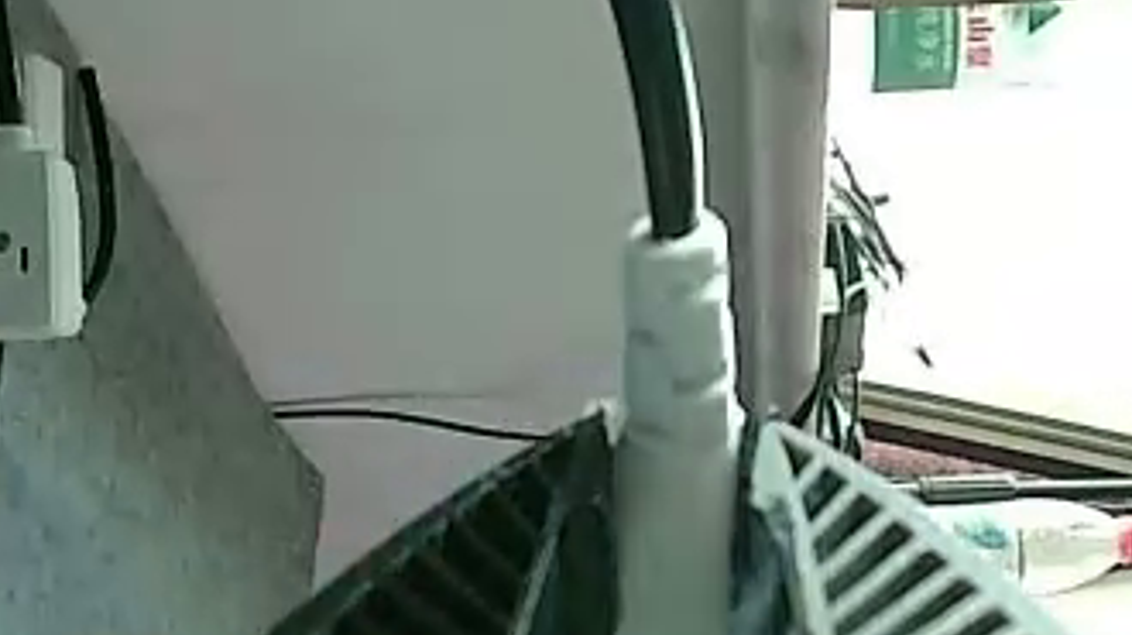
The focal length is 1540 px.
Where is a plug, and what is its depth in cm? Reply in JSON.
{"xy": [15, 193], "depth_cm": 41.1}
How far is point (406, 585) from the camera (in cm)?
11.1
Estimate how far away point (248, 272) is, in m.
0.66
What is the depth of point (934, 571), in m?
0.11
